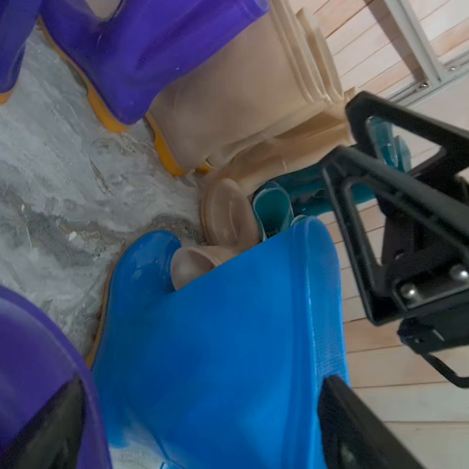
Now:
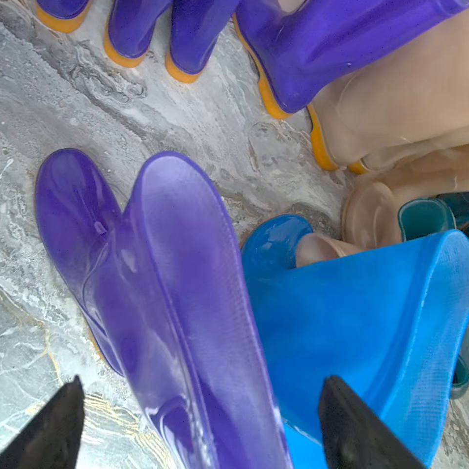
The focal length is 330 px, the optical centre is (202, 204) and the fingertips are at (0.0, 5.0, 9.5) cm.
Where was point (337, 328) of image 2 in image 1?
[237, 342]
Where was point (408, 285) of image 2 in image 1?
[290, 281]
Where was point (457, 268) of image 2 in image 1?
[321, 250]
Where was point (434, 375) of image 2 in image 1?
[332, 365]
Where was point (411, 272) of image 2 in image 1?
[288, 268]
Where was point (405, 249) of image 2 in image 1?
[275, 245]
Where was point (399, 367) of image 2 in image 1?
[309, 367]
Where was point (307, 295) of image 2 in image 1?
[194, 316]
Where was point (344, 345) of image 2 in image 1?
[252, 359]
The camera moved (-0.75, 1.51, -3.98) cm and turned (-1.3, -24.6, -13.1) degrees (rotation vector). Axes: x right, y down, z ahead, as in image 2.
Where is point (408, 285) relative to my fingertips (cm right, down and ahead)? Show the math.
Same point in image 1: (290, 281)
Lens distortion: small
Corrected for the turn = (290, 281) rotated by (1.3, 24.6, 13.1) degrees = (445, 331)
Shift in y = 331 - 285 = 46 px
Pixels from centre = 331 - 204 = 127 px
Depth = (focal length * move down - pixels from centre * move ahead) / shift = (330 * 1.51 - 127 * (-3.98)) / 46 = (498.3 - (-505.46)) / 46 = 1003.76 / 46 = 21.8 cm
Right of the camera ~ 13.7 cm
Down from the camera ~ 5.0 cm
From the fingertips = (right, down, depth) - fingertips = (13.7, 5.0, 21.8) - (0.0, 5.0, 9.5) = (13.7, 0.0, 12.3) cm
If I closed now, would that point be between the fingertips? no
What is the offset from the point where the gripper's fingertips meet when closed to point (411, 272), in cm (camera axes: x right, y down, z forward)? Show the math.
Same point in image 1: (288, 268)
Lens distortion: small
Corrected for the turn = (288, 268) rotated by (1.3, 24.6, 13.1) degrees = (446, 315)
Shift in y = 315 - 272 = 43 px
Pixels from centre = 315 - 204 = 111 px
Depth = (focal length * move down - pixels from centre * move ahead) / shift = (330 * 1.51 - 111 * (-3.98)) / 43 = (498.3 - (-441.78)) / 43 = 940.08 / 43 = 21.9 cm
Right of the camera ~ 13.9 cm
Down from the camera ~ 4.2 cm
From the fingertips = (right, down, depth) - fingertips = (13.9, 4.2, 21.9) - (0.0, 5.0, 9.5) = (13.9, -0.8, 12.4) cm
If I closed now, would that point be between the fingertips? no
